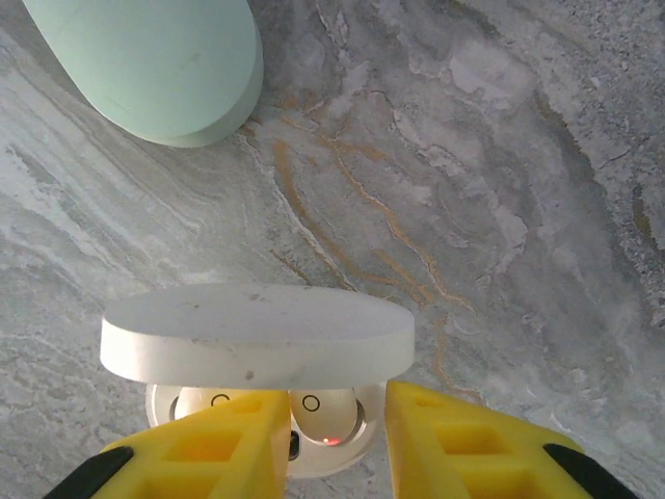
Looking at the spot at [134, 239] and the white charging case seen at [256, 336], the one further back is the spot at [134, 239].
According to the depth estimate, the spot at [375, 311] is seventy-eight millimetres from the camera.
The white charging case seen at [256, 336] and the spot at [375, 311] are twenty-five millimetres apart.
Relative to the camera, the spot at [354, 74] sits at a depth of one hundred nine millimetres.
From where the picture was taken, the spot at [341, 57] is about one hundred nine millimetres away.
